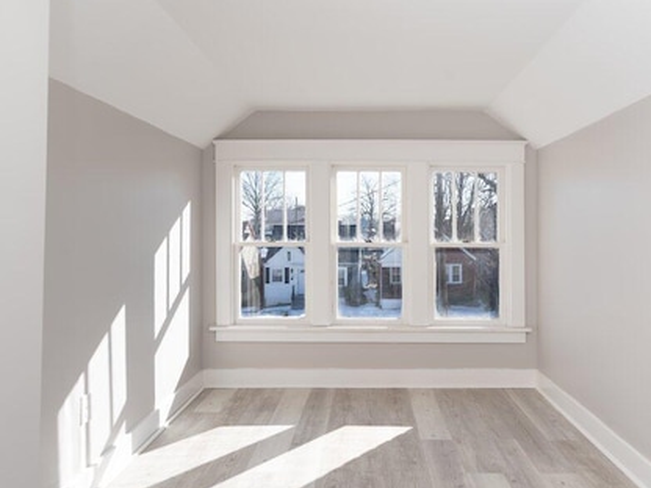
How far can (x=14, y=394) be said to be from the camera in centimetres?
114

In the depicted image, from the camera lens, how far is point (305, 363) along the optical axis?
450cm

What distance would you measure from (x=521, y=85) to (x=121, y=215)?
8.89ft

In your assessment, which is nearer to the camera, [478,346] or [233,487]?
[233,487]

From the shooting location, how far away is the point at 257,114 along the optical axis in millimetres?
4450

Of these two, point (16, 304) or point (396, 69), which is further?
point (396, 69)

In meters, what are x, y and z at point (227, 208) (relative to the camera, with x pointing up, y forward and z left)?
(0.30, 4.45, 0.83)

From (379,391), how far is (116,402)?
2211mm

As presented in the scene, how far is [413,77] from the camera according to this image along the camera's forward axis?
3495 millimetres

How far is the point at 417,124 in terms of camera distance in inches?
176

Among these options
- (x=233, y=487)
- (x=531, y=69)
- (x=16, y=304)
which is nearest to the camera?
(x=16, y=304)

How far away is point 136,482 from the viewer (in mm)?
2781

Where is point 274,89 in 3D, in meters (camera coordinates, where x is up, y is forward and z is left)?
(1.13, 3.81, 0.38)

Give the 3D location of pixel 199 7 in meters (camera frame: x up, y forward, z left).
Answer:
(1.10, 2.39, 0.59)

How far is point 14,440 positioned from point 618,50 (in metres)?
2.86

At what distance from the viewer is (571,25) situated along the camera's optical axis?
102 inches

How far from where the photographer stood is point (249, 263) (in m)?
4.59

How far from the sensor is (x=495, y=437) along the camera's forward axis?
341cm

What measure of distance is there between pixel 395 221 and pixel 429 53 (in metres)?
1.79

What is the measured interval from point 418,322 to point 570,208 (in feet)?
4.95

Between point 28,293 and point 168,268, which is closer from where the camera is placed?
point 28,293

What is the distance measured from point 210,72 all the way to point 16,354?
2.49 meters

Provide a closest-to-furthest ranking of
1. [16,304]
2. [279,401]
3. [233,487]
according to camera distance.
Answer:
[16,304], [233,487], [279,401]
